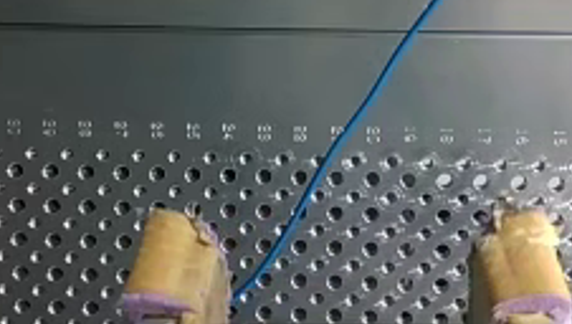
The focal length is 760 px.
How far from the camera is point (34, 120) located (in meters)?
0.433

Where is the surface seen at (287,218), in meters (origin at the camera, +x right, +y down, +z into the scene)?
(0.001, 0.032, 0.427)

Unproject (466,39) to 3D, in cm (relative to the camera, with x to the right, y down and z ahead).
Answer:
(9.5, -6.5, 39.4)

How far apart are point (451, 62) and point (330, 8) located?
7.0 centimetres

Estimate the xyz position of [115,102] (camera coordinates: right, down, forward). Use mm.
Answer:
(-93, -33, 425)

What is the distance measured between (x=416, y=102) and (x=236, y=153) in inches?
4.04

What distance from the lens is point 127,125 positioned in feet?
1.402

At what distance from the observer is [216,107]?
41.9 cm

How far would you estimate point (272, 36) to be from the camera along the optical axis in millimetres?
407

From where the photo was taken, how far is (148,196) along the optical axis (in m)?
0.434

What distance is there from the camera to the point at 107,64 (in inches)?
16.60

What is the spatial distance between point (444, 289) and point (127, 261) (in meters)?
0.180

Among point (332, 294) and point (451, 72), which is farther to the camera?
point (332, 294)

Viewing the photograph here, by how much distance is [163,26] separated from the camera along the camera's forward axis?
0.417 meters

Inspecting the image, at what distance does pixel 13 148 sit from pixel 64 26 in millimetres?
74

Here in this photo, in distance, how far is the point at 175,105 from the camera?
1.383ft

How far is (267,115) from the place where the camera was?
41.6 centimetres

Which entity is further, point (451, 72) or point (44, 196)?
point (44, 196)

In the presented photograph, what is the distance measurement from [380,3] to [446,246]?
140mm

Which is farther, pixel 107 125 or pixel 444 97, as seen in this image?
pixel 107 125

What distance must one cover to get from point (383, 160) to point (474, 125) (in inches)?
2.08
